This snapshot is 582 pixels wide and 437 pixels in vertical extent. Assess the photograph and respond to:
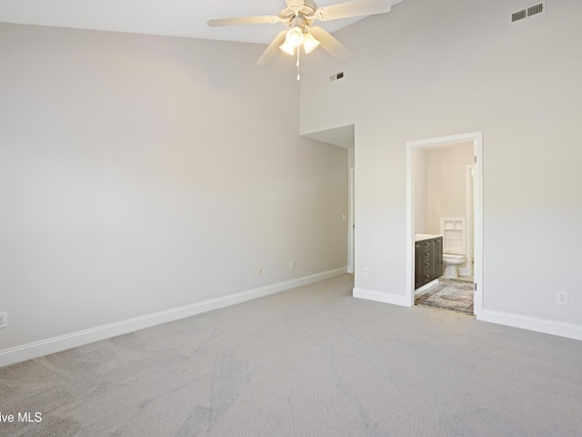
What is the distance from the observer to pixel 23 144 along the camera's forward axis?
247 centimetres

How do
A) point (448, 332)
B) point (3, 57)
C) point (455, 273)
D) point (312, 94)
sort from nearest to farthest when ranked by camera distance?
point (3, 57) → point (448, 332) → point (312, 94) → point (455, 273)

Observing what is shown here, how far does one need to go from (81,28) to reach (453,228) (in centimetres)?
656

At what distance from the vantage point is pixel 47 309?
2611 mm

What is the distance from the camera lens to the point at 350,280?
5.48 meters

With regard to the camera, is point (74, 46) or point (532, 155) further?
point (532, 155)

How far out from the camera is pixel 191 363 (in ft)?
8.06

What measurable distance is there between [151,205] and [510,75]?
3.98m

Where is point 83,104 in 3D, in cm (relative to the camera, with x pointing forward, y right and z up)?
(279, -191, 104)

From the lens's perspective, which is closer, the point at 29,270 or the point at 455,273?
the point at 29,270

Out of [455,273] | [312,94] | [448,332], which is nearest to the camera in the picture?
[448,332]

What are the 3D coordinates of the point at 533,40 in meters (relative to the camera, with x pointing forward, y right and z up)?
(3.21, 2.39, 1.76)

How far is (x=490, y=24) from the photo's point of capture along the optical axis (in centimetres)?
344

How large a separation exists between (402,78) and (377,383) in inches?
140

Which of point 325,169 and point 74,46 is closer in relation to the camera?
point 74,46

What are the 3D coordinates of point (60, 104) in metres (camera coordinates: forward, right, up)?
(2.66, -2.02, 1.00)

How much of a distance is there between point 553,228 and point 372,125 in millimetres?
2299

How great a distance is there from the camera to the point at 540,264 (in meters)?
3.19

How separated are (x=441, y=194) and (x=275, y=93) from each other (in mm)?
4041

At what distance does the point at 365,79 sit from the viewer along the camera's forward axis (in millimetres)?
4356

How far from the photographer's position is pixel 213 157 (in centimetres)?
385

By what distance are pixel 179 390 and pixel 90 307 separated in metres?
1.42

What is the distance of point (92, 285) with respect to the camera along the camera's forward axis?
9.44 ft
